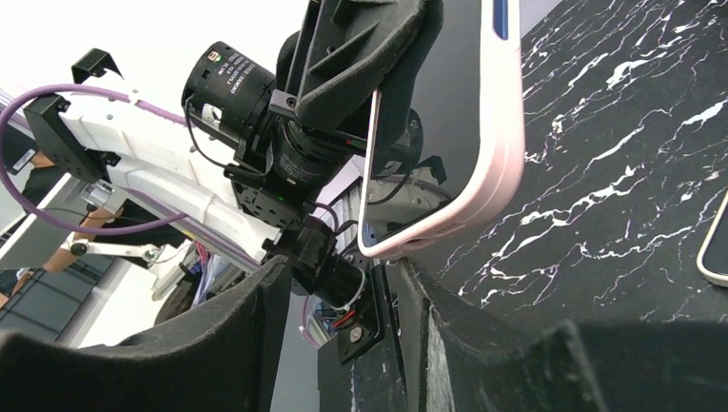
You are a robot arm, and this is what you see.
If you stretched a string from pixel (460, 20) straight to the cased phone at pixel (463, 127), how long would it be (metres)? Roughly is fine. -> 0.04 m
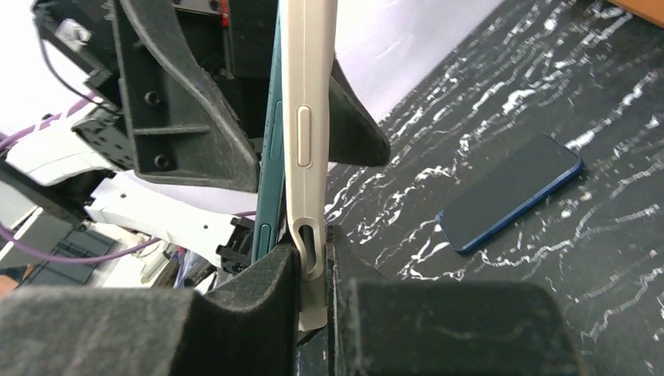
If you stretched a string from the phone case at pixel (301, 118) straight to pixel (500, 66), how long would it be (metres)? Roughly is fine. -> 0.51 m
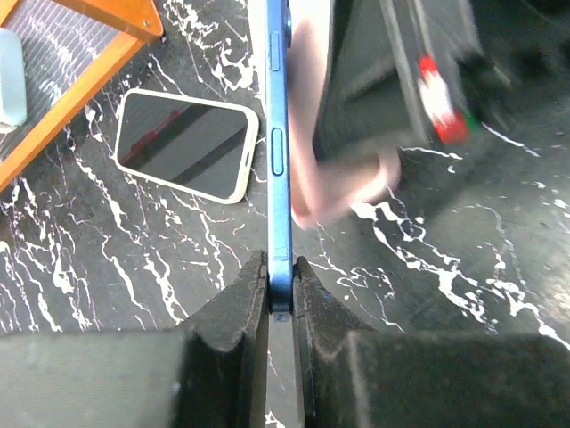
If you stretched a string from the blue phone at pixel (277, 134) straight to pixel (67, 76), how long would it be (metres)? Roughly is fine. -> 0.38 m
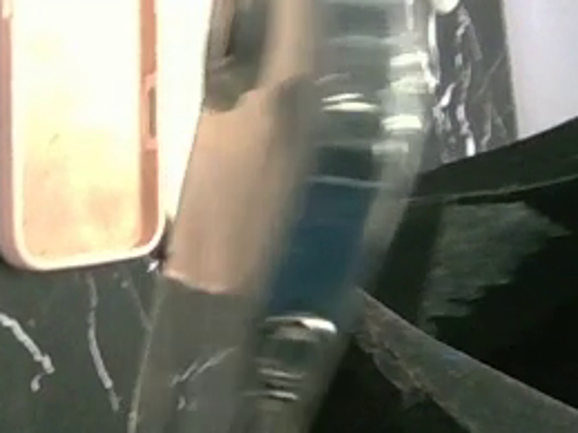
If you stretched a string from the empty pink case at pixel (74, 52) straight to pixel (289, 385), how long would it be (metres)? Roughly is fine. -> 0.25 m
